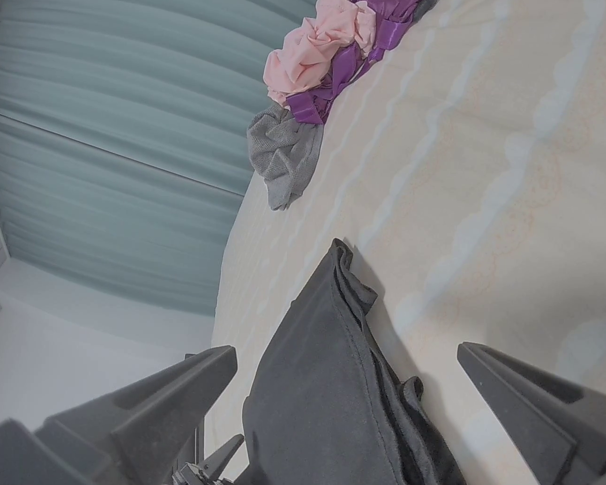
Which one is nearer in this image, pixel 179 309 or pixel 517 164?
pixel 517 164

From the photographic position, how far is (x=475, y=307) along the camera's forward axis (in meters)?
0.097

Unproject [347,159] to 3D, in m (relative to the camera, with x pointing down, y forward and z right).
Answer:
(-0.096, 0.267, 0.050)

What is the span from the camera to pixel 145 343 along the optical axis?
214.8 centimetres

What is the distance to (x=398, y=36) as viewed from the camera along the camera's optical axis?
0.712ft

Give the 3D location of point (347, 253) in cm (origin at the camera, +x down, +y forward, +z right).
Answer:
(0.9, 20.7, 3.8)

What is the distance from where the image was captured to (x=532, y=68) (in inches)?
3.06

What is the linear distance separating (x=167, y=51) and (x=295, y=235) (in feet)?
4.992

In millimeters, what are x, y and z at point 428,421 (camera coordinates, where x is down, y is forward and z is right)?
(89, 93, 57)

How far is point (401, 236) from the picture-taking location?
0.158 metres

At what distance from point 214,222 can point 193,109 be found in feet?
2.764

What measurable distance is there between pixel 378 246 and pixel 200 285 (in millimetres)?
2408

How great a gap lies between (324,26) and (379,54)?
0.319 feet

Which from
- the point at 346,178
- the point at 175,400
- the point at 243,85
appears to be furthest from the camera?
the point at 243,85

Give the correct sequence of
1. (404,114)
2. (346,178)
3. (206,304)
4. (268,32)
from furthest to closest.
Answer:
(206,304), (268,32), (346,178), (404,114)

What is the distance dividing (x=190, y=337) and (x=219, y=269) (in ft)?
2.921

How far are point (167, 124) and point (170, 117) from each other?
52 millimetres

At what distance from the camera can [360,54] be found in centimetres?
30.1

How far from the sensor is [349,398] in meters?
0.145

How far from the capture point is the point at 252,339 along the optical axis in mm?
448

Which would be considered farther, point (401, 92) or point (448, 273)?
point (401, 92)

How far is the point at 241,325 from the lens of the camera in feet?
1.838

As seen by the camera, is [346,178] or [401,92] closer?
[401,92]
